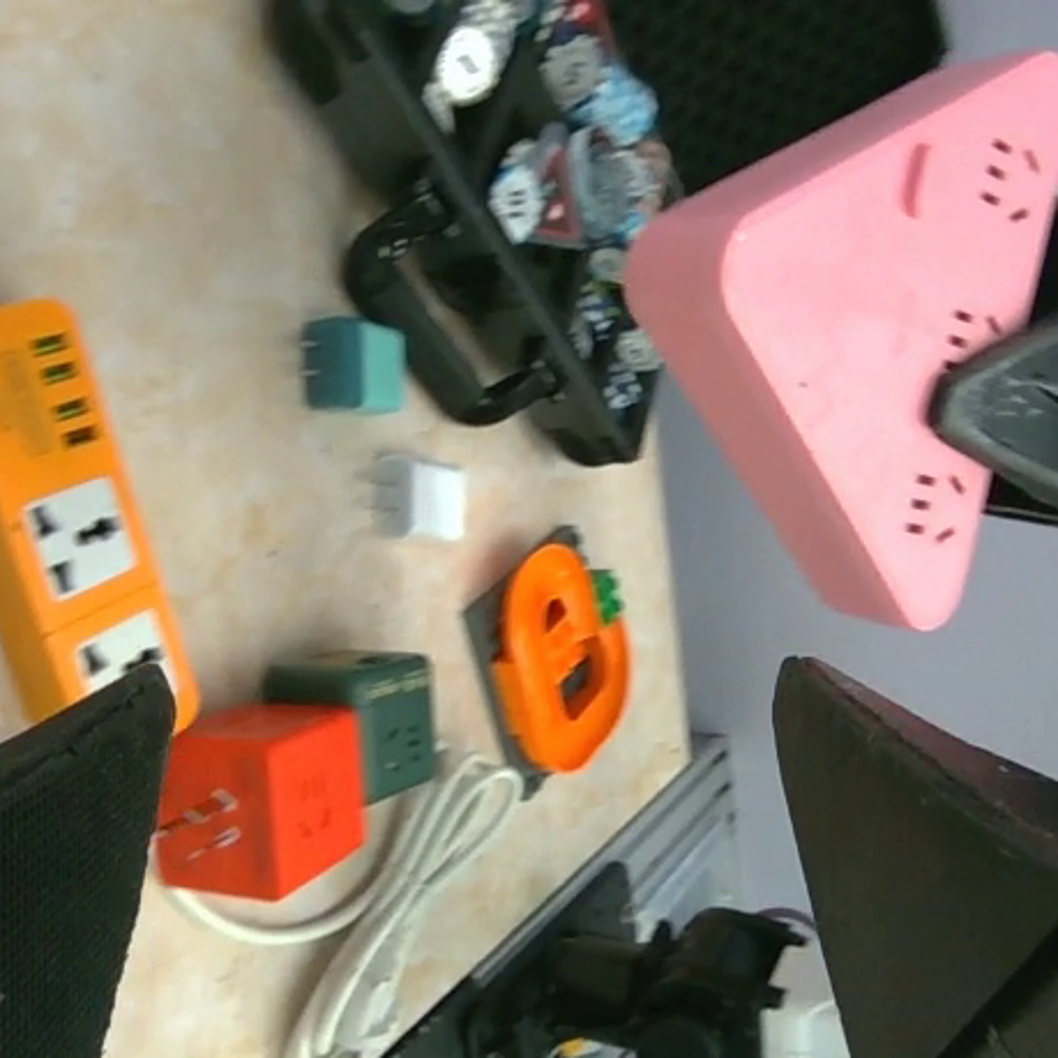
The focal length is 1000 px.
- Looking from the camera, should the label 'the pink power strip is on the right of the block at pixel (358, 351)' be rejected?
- no
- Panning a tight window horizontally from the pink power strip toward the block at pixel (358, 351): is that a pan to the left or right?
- left
